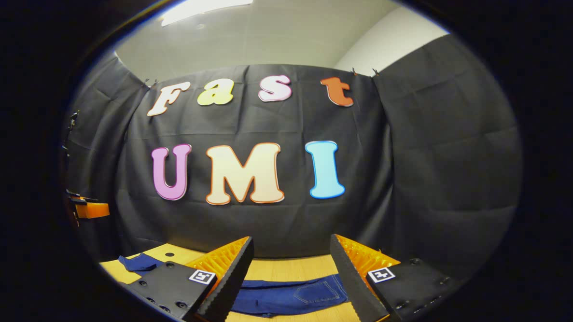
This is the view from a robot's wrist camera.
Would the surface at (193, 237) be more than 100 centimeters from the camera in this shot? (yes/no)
No.
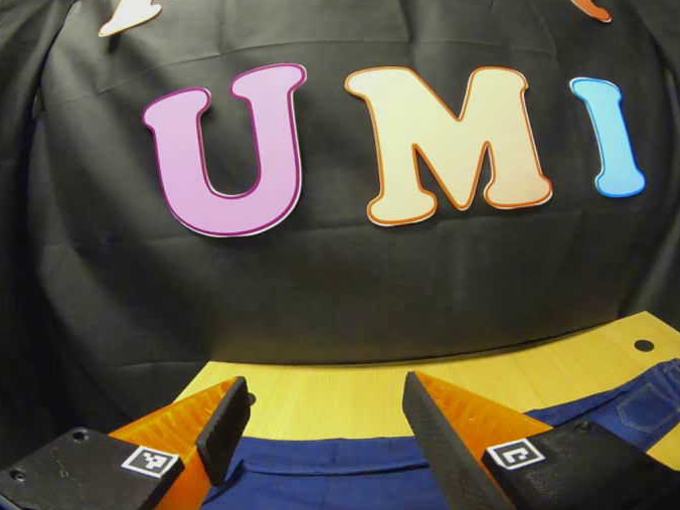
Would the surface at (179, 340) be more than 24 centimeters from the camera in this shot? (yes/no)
Yes.
